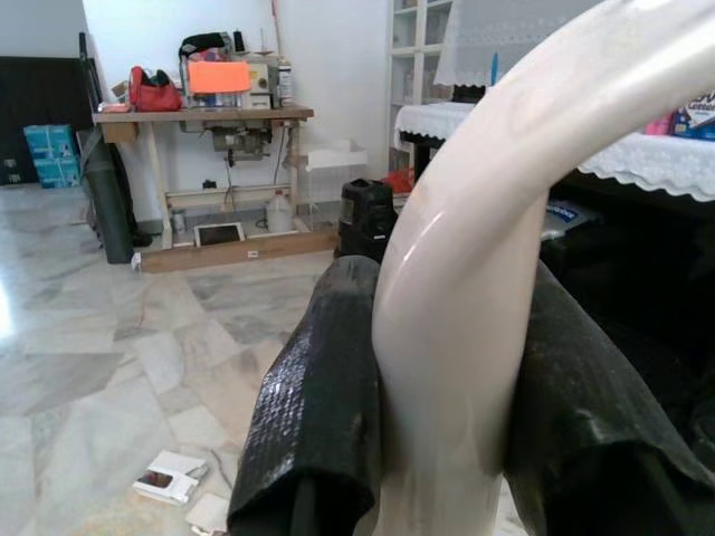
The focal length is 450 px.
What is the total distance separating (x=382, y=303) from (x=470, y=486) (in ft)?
0.111

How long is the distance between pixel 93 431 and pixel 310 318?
1.381 metres

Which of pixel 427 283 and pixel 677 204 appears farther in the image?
pixel 677 204

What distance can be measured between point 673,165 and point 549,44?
1.202 meters

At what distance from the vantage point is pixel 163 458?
1.069 metres

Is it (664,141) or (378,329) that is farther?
(664,141)

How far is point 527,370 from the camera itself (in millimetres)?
64

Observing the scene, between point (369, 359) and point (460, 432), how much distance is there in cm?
1.7

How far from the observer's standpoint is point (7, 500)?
999mm

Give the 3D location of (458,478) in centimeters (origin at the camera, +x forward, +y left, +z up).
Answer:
(6.8, -1.5, -3.3)

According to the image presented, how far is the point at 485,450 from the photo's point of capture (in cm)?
6.7

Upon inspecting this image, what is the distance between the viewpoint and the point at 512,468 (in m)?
0.066

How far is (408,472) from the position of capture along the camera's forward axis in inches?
2.68

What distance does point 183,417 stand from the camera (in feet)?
4.036

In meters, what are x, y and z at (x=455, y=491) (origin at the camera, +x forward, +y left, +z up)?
(0.070, -0.015, -0.036)

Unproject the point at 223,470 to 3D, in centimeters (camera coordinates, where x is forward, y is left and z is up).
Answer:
(107.0, 32.5, -50.6)

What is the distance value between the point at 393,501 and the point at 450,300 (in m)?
0.038

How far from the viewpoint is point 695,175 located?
3.254 feet

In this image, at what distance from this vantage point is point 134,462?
108.7 centimetres

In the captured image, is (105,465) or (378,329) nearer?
(378,329)

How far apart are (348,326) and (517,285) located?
0.080ft
